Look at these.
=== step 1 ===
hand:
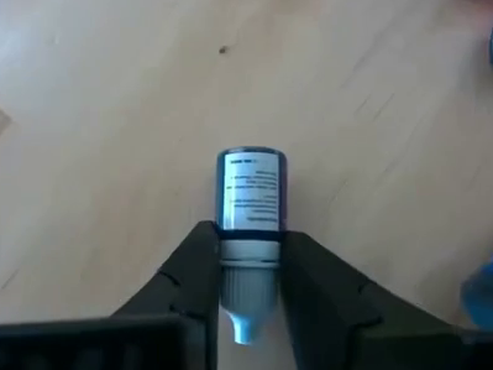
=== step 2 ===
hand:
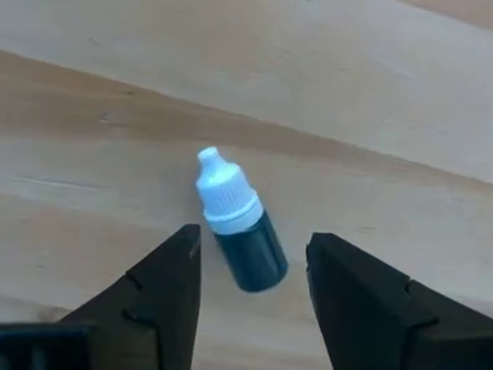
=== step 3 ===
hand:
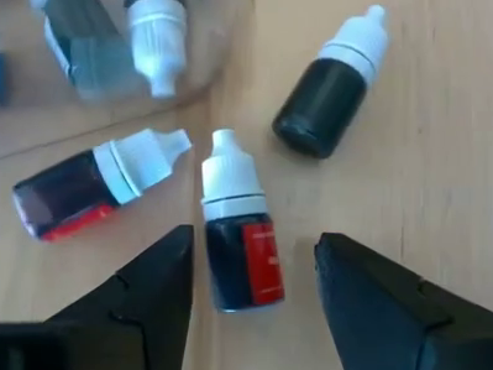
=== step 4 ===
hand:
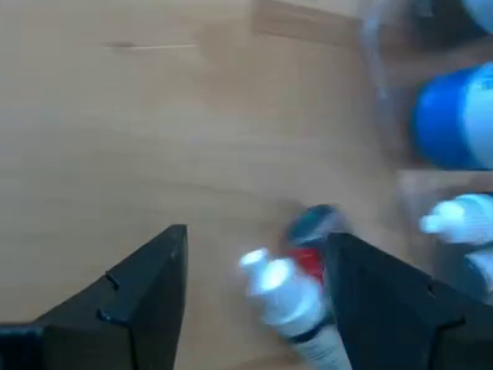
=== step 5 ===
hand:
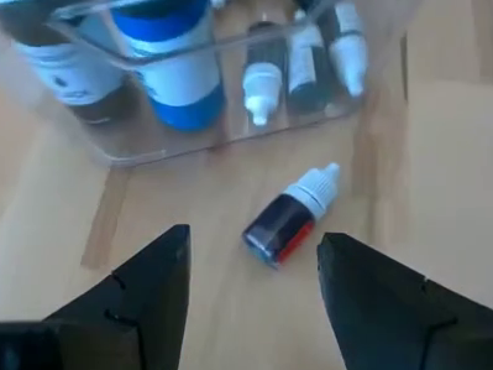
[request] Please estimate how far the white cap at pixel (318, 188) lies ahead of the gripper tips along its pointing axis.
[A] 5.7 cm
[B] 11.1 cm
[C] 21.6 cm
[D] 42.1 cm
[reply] [A] 5.7 cm
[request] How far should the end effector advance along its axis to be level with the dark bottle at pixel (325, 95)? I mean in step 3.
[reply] 1.5 cm
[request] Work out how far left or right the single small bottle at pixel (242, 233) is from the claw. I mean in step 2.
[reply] left: 0.3 cm
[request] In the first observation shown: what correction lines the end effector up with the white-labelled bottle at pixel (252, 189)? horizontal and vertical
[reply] left: 0.3 cm; up: 2.0 cm
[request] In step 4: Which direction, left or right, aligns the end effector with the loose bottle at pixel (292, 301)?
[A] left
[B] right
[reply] [B] right
